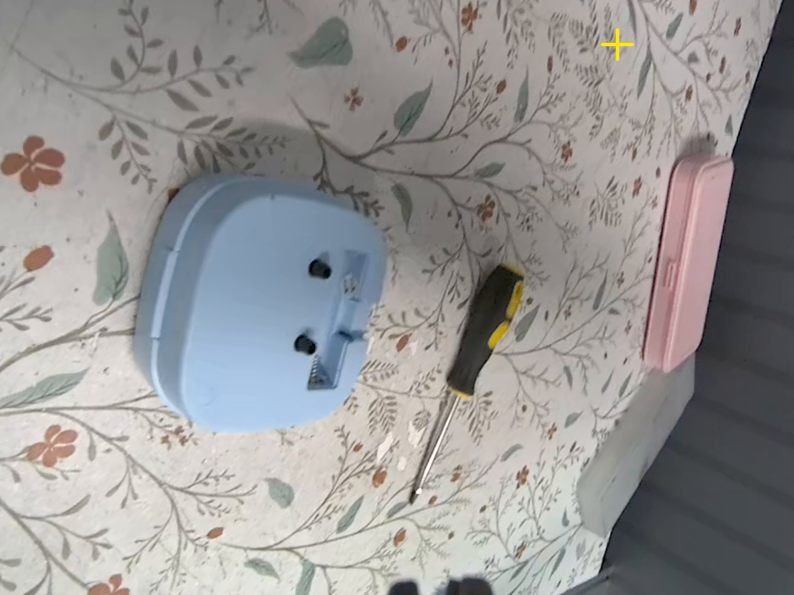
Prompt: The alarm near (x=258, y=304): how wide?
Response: 3.6 inches

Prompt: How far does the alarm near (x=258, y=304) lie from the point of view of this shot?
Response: 8.8 inches

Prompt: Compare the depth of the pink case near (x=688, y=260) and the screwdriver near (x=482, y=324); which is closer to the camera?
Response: the screwdriver

